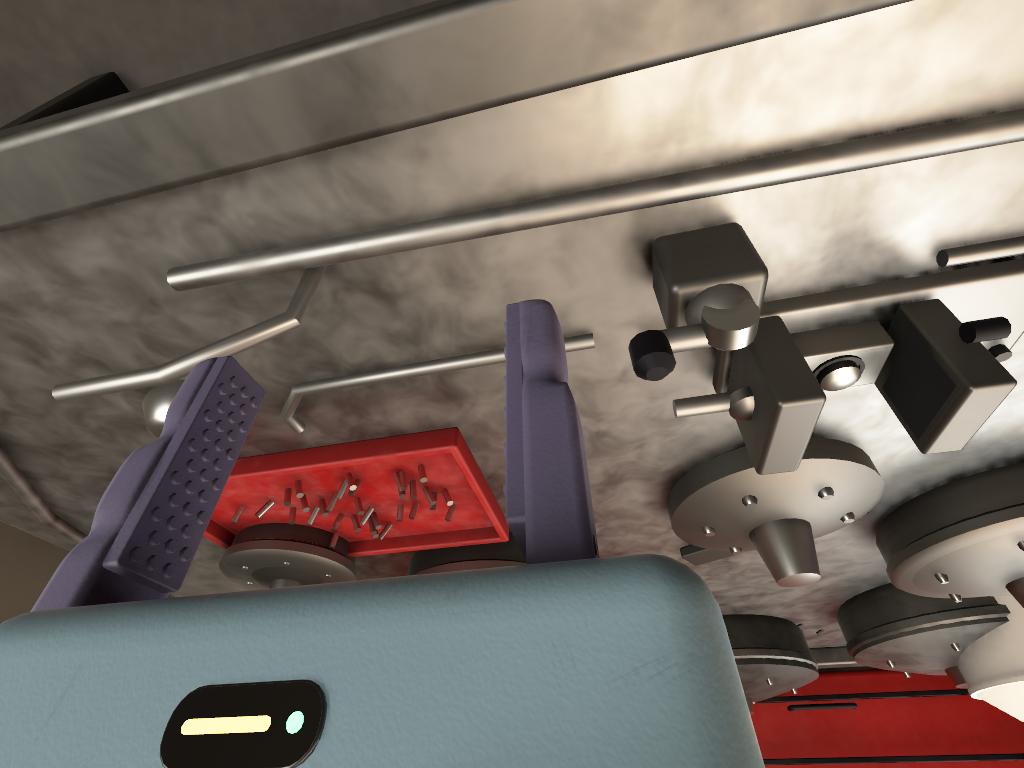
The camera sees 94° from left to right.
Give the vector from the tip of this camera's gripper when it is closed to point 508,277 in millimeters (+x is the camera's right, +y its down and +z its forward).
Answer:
(-3, -89, 340)

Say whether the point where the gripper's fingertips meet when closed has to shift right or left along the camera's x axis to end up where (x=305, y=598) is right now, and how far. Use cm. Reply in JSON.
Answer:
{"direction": "left", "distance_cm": 2.6}

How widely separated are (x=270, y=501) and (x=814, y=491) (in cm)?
80.0

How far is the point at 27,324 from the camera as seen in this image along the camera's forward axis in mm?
500

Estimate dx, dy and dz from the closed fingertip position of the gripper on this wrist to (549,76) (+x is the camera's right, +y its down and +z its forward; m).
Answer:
(0.024, -0.181, 0.184)

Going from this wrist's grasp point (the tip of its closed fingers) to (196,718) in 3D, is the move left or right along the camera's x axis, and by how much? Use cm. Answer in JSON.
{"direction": "left", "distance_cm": 3.4}

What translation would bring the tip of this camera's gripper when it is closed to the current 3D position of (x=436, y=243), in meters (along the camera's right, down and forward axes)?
(-0.064, -0.106, 0.288)

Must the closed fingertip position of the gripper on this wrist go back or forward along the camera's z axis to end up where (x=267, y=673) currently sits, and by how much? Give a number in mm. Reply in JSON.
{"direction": "back", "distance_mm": 63}

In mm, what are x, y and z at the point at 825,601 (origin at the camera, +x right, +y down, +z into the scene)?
(778, 540, 1187)

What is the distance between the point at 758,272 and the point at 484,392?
0.326m

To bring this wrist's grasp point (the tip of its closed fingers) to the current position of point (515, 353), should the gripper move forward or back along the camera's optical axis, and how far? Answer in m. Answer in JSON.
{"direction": "back", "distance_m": 0.018}

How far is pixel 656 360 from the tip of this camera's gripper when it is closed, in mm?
259

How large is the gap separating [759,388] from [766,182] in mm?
176

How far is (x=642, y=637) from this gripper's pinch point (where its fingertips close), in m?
0.081

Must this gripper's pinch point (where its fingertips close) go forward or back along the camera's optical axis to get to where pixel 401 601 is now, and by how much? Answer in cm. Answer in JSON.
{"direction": "back", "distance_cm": 6.1}

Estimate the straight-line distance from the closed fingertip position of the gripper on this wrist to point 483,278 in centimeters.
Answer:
35.3

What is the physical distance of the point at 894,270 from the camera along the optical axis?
455 mm

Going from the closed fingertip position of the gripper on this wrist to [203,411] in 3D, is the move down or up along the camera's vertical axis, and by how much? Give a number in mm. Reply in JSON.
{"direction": "down", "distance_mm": 20}

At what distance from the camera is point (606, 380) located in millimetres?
570

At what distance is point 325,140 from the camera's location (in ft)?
1.084
